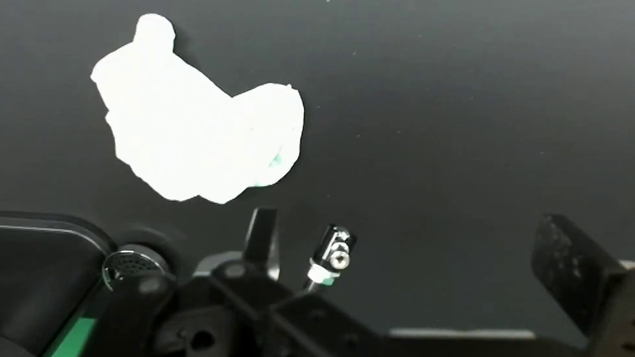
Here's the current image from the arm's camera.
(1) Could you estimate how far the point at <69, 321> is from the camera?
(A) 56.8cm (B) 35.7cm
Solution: (A) 56.8cm
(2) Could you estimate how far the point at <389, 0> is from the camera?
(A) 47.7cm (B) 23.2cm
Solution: (A) 47.7cm
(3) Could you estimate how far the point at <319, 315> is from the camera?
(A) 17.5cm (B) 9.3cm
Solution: (B) 9.3cm
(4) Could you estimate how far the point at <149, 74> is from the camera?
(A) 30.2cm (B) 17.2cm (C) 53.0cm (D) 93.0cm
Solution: (C) 53.0cm
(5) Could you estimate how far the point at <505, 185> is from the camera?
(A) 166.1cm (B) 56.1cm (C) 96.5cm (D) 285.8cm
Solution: (B) 56.1cm
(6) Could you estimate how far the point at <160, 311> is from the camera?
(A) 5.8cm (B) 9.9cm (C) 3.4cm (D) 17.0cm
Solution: (B) 9.9cm
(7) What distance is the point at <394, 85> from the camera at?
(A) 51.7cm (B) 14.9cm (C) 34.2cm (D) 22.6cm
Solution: (A) 51.7cm
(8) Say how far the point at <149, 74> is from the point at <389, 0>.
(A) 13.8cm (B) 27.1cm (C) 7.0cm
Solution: (B) 27.1cm
